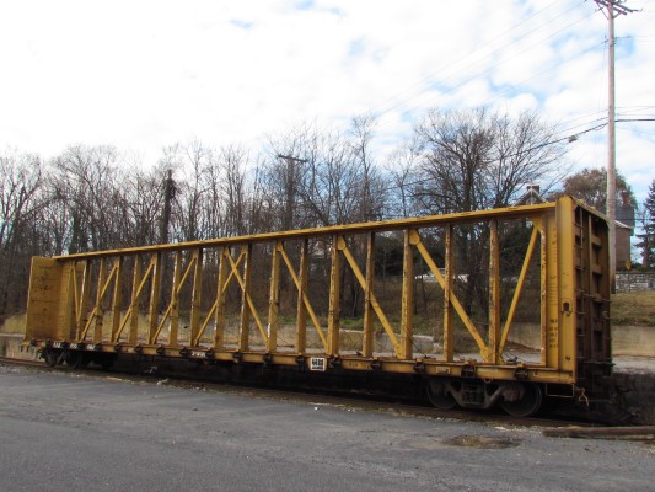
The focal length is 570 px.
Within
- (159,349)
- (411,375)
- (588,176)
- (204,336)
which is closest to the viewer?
(411,375)

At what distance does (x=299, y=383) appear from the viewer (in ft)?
47.0

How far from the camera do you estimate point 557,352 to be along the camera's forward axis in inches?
362

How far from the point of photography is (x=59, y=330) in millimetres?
19906

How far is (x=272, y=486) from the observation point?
213 inches

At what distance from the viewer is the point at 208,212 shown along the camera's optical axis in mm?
39121

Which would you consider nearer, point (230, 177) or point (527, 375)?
point (527, 375)

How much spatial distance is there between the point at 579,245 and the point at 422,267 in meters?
20.0

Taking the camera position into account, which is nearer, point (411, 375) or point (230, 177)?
point (411, 375)

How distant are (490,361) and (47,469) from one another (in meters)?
7.12

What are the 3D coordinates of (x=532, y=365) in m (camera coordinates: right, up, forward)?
(3.45, -2.01, 9.52)

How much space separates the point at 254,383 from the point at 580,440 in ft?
30.2

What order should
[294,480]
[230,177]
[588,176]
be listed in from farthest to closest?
[588,176], [230,177], [294,480]

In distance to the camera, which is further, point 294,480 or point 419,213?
point 419,213

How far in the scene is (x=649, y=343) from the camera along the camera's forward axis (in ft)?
69.5

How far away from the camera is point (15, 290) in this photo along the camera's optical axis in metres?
44.9

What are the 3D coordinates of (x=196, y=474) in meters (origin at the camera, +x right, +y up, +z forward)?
(-1.35, -2.34, 5.82)

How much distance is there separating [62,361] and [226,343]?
5587mm

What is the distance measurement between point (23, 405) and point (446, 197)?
21.8 meters

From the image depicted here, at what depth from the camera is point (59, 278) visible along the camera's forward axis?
2019cm

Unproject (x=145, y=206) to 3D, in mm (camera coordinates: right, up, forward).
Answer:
(-13114, 2880, 40950)

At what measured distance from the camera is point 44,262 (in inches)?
780

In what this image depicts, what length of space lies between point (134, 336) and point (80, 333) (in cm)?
339
